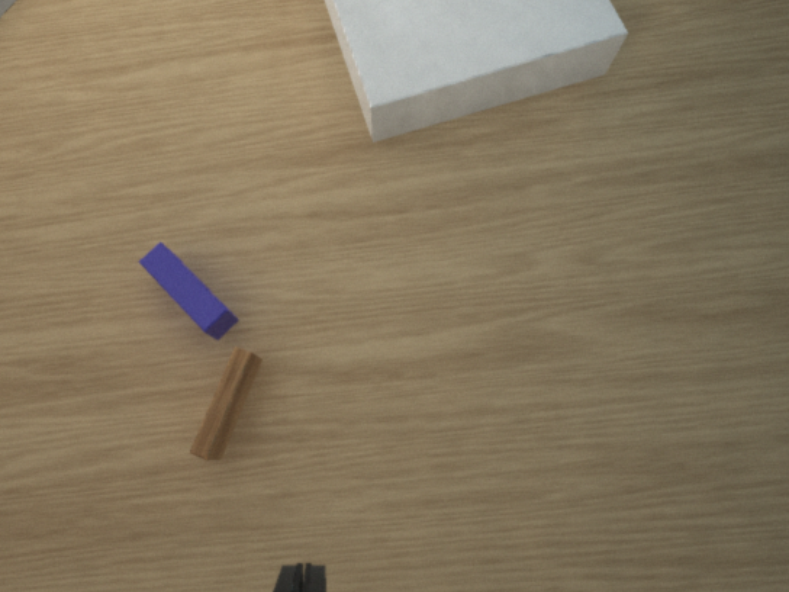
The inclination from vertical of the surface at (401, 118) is 0°.
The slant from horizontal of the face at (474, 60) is 0°.
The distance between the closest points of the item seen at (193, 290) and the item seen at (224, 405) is 1.6 cm.
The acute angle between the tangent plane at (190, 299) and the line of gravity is 90°.
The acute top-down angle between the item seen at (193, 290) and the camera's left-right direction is 43°.
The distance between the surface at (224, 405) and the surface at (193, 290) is 5.7 cm.
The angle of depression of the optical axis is 74°.
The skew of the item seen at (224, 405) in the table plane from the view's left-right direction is 71°.
